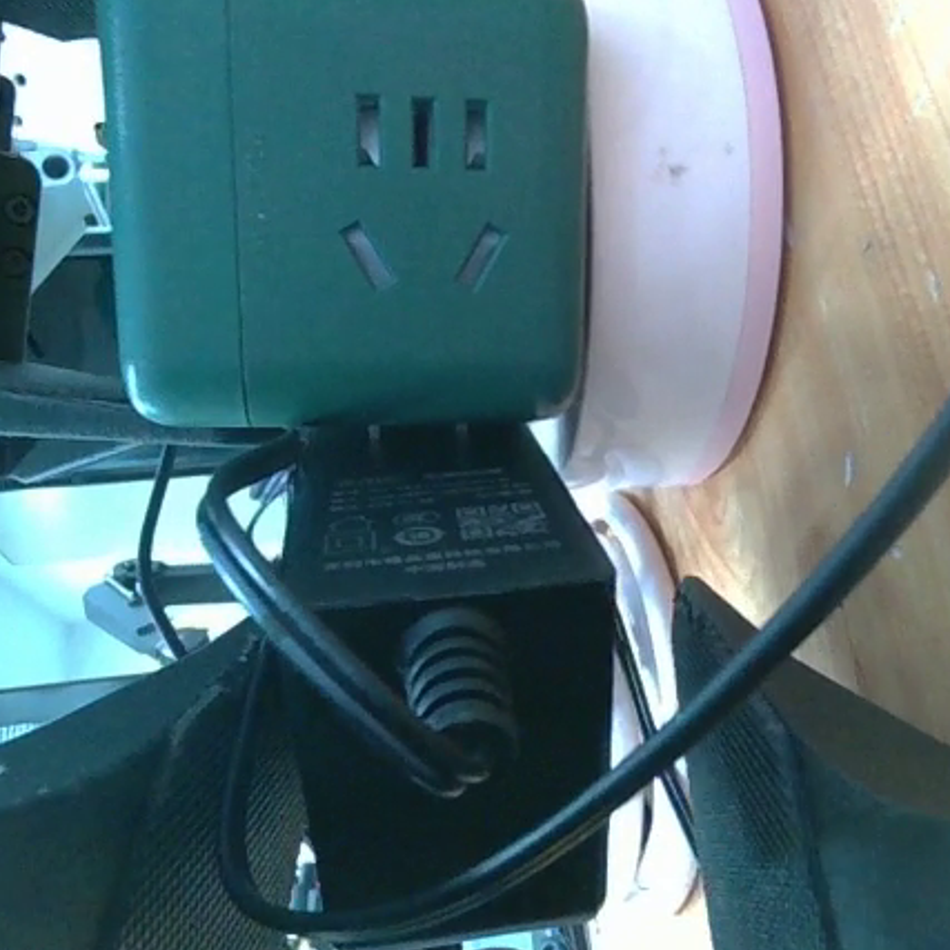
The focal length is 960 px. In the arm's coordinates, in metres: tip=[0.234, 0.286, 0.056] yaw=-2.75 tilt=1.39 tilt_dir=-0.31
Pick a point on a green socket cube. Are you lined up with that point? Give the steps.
Green socket cube: at (345, 94)
Spot straight below the gripper: (751, 574)
Error right in the image ≈ 0.020 m (as if seen from straight overhead; perspective puts the point's pixel left of the landing spot)
Error up in the image ≈ 0.069 m
Image right, in the arm's axes = (cos(yaw), sin(yaw)) = (cos(-2.75), sin(-2.75)) = (-0.924, -0.382)
Image up, in the arm's axes = (-sin(yaw), cos(yaw)) = (0.382, -0.924)
Move = error right × image right + error up × image up = 0.020 × (-0.924, -0.382) + 0.069 × (0.382, -0.924) = (0.008, -0.071) m
New position = tip + move = (0.234, 0.286) + (0.008, -0.071) = (0.242, 0.215) m
Length of the move = √(0.008² + (-0.071)²) = 0.071 m
Lined up (within 0.02 m)? 0.071 ≥ 0.02, so no
